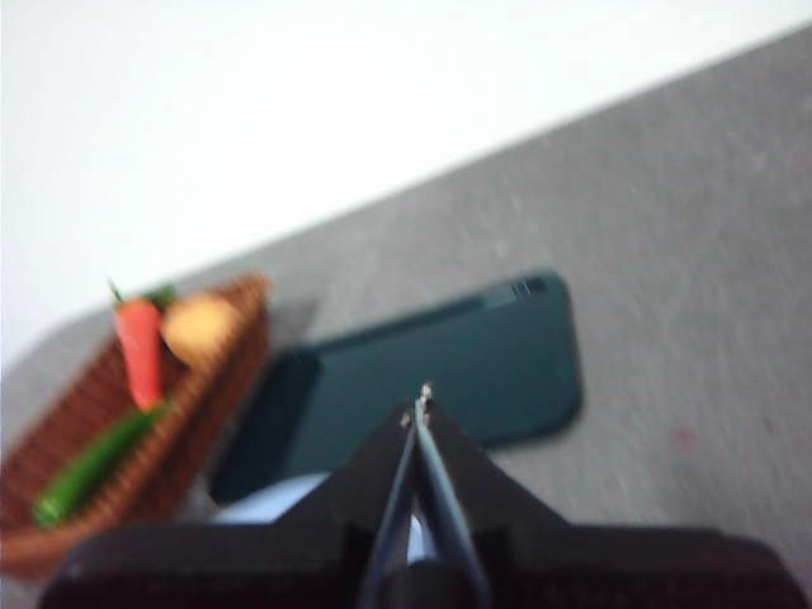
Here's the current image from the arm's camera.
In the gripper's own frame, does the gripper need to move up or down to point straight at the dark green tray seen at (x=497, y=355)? down
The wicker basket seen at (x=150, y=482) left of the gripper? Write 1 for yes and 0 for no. 1
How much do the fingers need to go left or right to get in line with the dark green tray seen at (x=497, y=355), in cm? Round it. right by 6 cm
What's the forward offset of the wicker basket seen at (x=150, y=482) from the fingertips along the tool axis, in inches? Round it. 8 in
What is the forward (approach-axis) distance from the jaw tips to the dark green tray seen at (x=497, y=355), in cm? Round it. 25 cm
